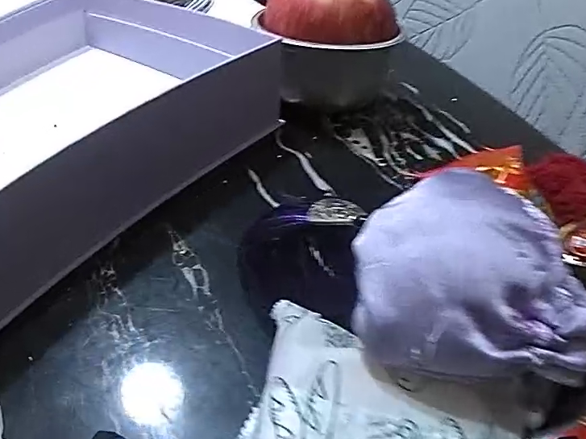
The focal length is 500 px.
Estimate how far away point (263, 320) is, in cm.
20.0
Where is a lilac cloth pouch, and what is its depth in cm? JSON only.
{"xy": [466, 287], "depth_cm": 11.5}
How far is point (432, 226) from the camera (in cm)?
12.6
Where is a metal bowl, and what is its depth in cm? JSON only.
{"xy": [323, 76], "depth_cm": 26.7}
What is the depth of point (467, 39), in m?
0.450
